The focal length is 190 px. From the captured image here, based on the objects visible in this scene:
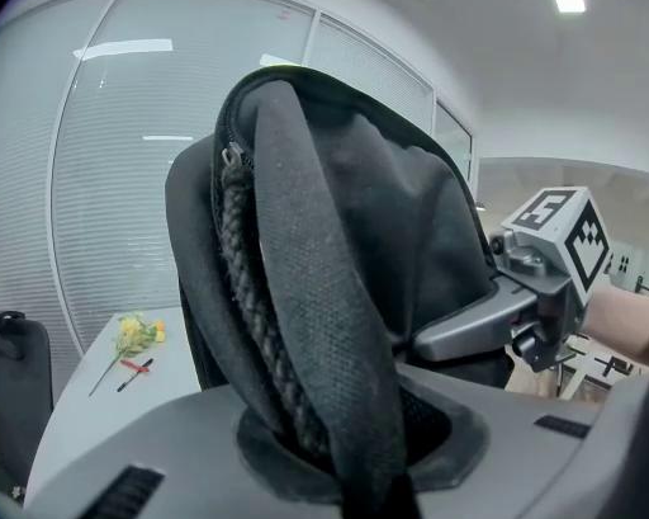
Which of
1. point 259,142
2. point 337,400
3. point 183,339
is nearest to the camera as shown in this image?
point 337,400

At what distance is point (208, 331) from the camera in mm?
72

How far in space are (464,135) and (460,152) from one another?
24.3cm

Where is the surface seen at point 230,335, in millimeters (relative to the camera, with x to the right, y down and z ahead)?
(-38, 29, 70)

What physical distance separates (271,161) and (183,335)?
0.730 m

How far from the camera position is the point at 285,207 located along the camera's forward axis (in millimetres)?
66

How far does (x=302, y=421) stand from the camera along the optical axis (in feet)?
0.183

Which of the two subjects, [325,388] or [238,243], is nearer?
[325,388]

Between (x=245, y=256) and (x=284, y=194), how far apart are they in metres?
0.029

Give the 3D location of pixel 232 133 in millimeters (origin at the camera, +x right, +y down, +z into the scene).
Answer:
(-48, -63, 85)

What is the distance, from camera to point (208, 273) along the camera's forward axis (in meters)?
0.077

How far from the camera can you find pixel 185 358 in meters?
0.456

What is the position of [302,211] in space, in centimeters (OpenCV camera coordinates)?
(-0.8, -1.6, 6.5)

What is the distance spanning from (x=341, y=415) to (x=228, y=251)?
73 millimetres

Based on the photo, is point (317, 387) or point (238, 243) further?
point (238, 243)

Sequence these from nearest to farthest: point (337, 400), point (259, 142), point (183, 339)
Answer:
point (337, 400) < point (259, 142) < point (183, 339)

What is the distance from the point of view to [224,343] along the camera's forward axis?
0.069m

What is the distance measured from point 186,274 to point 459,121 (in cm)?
238.1

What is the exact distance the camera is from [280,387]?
61 millimetres

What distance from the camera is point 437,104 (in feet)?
4.156

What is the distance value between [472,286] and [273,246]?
143 millimetres

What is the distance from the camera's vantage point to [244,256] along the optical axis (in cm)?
7.5

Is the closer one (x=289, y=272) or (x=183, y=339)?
(x=289, y=272)
